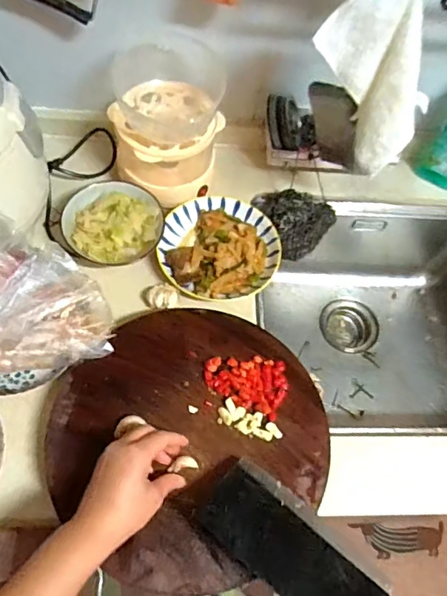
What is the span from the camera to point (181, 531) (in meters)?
0.505

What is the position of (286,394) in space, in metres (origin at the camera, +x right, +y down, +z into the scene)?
(0.075, 0.116, 0.582)

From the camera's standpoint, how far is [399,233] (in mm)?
959

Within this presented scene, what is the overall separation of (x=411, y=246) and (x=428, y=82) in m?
0.304

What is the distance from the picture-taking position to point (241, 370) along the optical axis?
59.0 cm

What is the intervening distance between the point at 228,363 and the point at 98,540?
0.798 ft

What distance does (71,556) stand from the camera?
41.4 cm

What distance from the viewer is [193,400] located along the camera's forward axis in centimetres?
57.5

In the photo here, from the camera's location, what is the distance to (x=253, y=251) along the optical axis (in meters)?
0.706

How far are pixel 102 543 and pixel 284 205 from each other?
51.9 centimetres

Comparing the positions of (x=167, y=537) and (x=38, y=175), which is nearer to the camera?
(x=167, y=537)

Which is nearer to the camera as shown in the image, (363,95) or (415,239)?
(363,95)

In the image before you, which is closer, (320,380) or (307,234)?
(307,234)

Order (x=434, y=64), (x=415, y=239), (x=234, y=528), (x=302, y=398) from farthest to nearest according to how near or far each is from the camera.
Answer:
(x=415, y=239)
(x=434, y=64)
(x=302, y=398)
(x=234, y=528)

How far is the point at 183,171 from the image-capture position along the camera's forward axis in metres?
0.717

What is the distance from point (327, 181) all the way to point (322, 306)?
229 millimetres

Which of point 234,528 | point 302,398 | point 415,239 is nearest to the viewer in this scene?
point 234,528

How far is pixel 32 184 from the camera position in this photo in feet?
2.056

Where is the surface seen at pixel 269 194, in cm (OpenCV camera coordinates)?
(7.2, -16.3, 77.6)

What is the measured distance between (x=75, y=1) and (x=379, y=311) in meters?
0.700

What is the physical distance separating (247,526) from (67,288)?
0.349 metres

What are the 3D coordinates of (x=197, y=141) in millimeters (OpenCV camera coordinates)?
(-34, -209, 662)

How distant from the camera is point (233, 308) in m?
0.677
